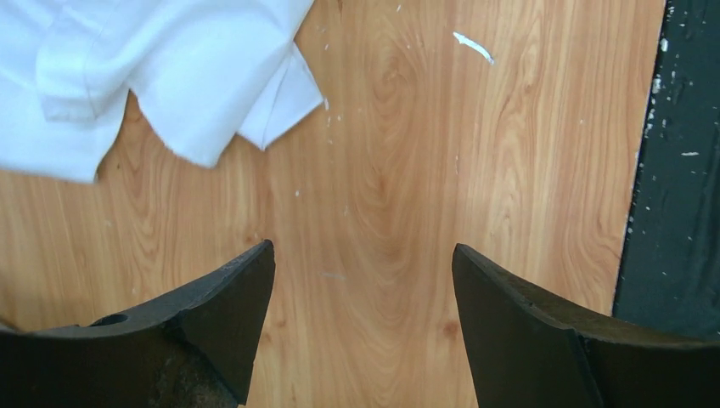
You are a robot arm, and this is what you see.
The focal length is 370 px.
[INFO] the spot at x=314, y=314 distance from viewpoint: 0.306 meters
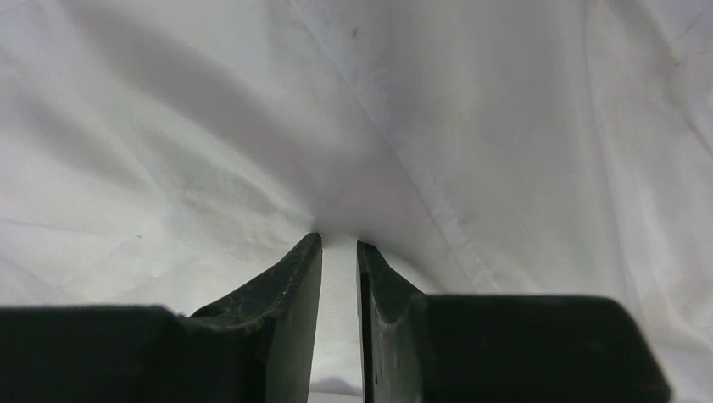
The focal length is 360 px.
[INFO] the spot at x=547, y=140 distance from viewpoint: 0.108 meters
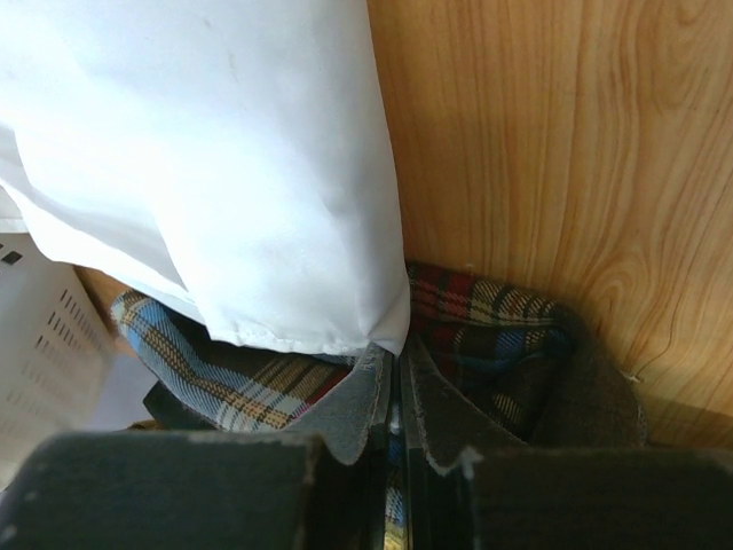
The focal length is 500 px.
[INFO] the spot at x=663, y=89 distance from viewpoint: 0.074 meters
